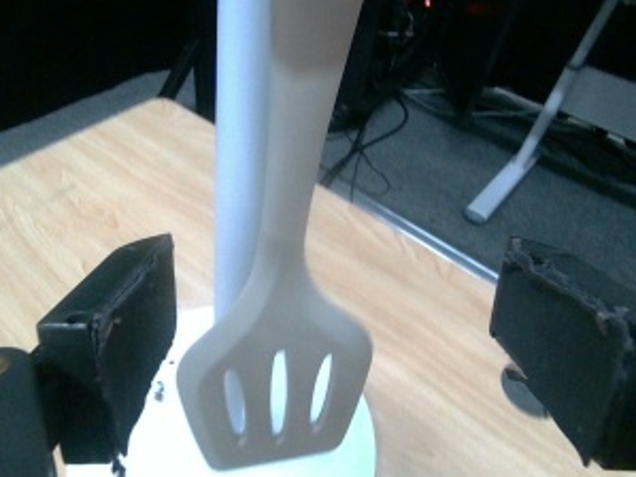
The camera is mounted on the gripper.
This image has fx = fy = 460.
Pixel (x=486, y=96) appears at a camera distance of 80 inches.
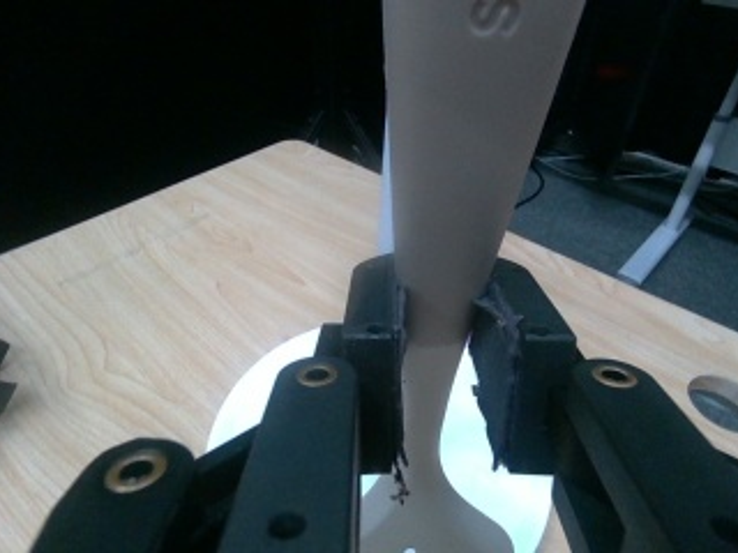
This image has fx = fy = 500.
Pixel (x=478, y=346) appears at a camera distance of 4 inches.
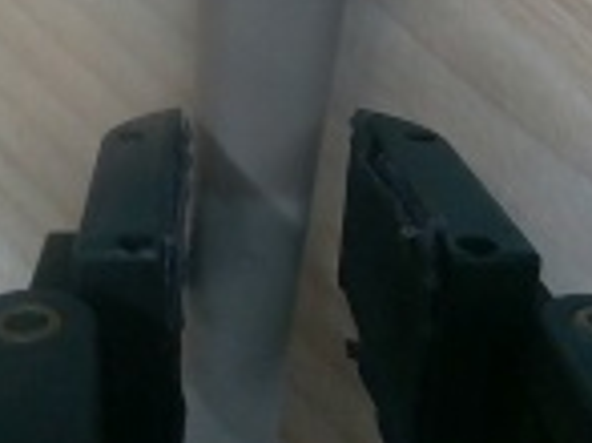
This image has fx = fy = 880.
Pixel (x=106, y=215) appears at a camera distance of 3 inches.
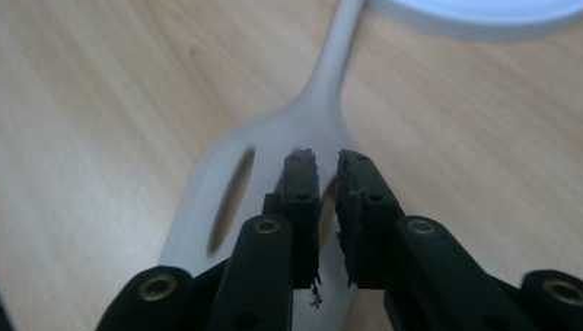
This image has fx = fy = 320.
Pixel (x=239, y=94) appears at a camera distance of 6 inches.
